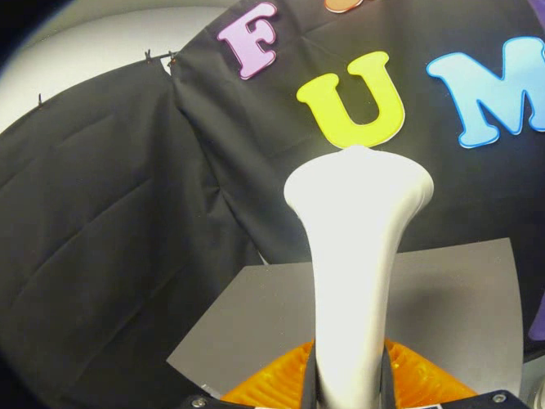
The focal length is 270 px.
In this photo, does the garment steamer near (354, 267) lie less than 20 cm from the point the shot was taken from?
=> yes
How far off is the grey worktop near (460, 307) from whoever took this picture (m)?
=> 0.198 m
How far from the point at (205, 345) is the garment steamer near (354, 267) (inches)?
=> 15.9 in
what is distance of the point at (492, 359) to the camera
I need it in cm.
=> 12.5 cm
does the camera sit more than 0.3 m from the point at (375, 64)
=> yes
